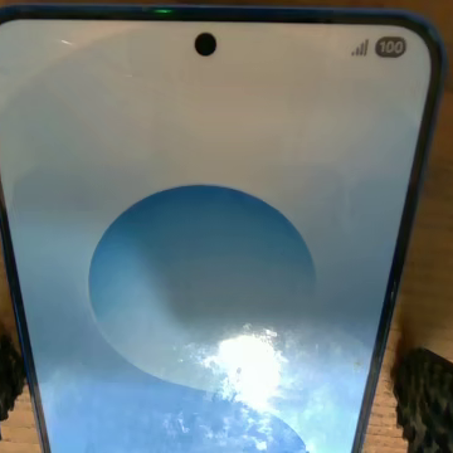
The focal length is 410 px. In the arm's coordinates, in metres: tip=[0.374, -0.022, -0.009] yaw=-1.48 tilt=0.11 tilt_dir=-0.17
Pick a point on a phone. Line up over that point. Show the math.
Phone: pixel (206, 132)
Spot straight below the gripper: (201, 371)
Error right in the picture ≈ 0.000 m
Error up in the picture ≈ 0.056 m
Picture right, in the arm's axes = (cos(yaw), sin(yaw)) = (cos(-1.48), sin(-1.48)) = (0.091, -0.996)
Picture up, in the arm's axes = (-sin(yaw), cos(yaw)) = (0.996, 0.091)
Move = error right * picture right + error up * picture up = 0.000 * (0.091, -0.996) + 0.056 * (0.996, 0.091) = (0.056, 0.005) m
Goal = tip + move = (0.374, -0.022) + (0.056, 0.005) = (0.430, -0.017) m
Length of the move = sqrt(0.056^2 + 0.005^2) = 0.056 m
Lined up before the move (within 0.02 m)? 0.056 >= 0.02, so no
